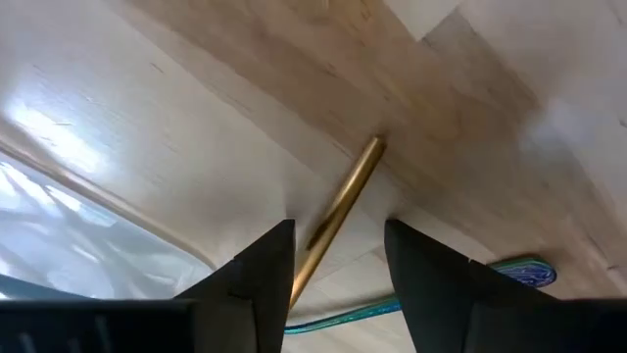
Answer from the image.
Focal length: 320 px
Say which is more distant from the camera: the gold spoon near (344, 212) or point (133, 252).
[A] the gold spoon near (344, 212)
[B] point (133, 252)
Answer:
[B] point (133, 252)
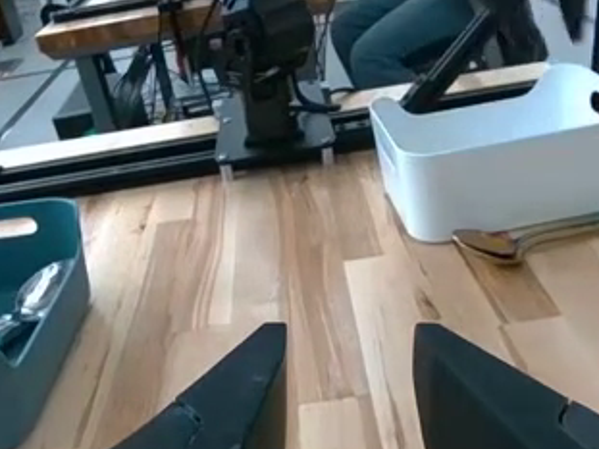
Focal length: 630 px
Say which is more distant from the camera: point (220, 52) or the white container near (507, 143).
[A] the white container near (507, 143)
[B] point (220, 52)
Answer:
[B] point (220, 52)
